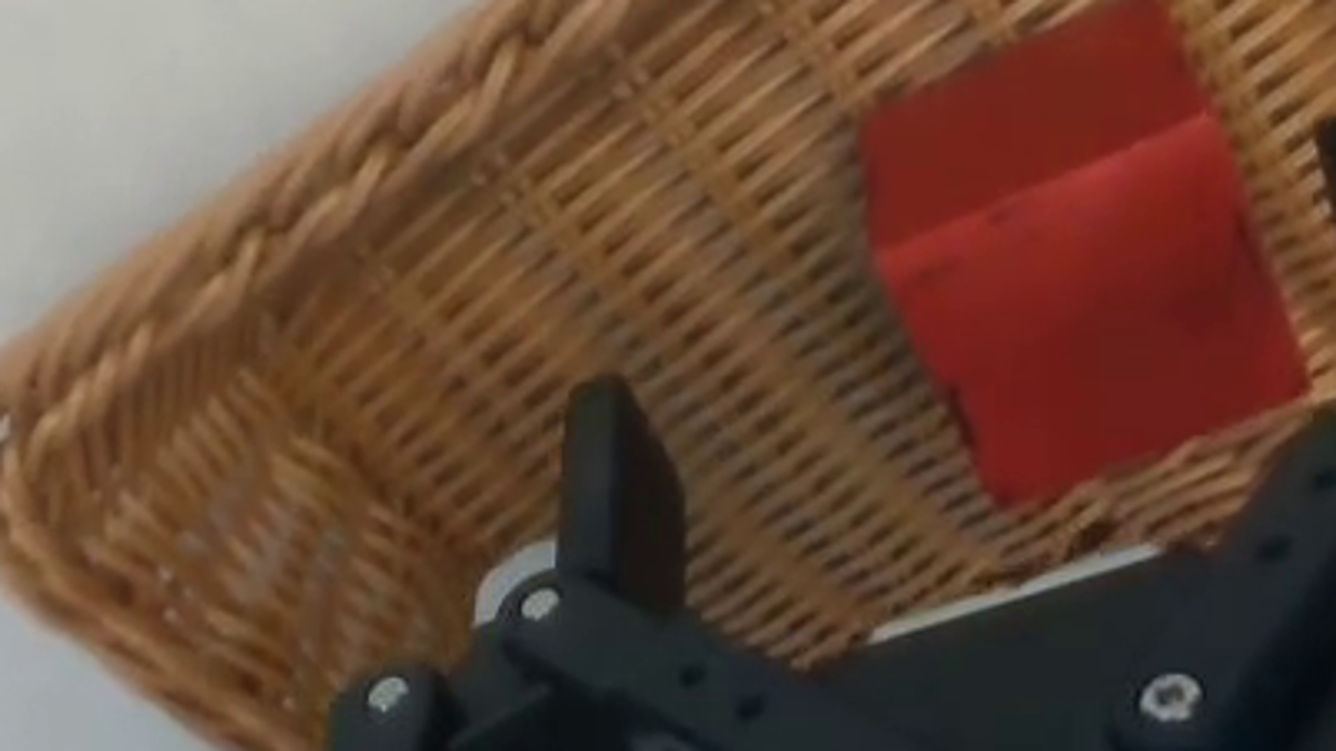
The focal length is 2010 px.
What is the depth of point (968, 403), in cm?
29.9
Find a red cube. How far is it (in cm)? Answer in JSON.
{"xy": [1085, 247], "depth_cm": 28.1}
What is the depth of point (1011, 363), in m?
0.29
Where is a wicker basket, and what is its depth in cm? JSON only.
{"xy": [330, 443], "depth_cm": 36.2}
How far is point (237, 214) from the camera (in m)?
0.28
